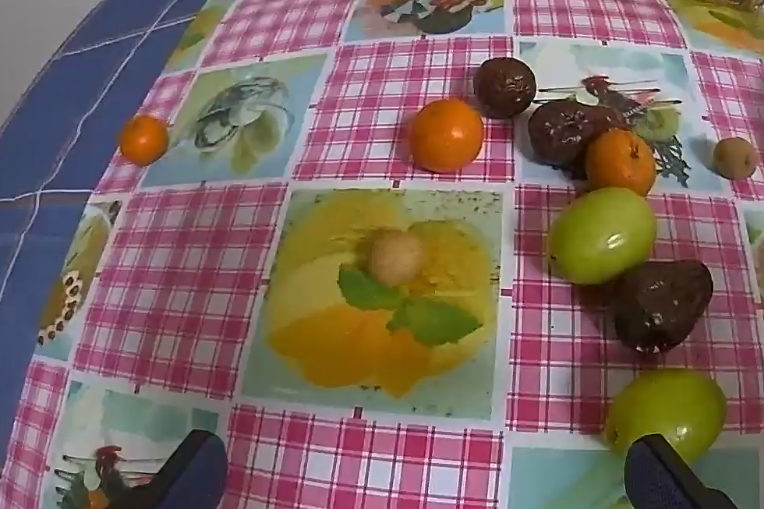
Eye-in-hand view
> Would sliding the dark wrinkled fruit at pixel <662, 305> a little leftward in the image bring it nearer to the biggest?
yes
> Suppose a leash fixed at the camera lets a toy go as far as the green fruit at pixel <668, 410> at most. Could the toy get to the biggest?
no
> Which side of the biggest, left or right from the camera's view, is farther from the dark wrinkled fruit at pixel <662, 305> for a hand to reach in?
left
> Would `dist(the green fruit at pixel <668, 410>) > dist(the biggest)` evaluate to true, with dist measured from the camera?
no
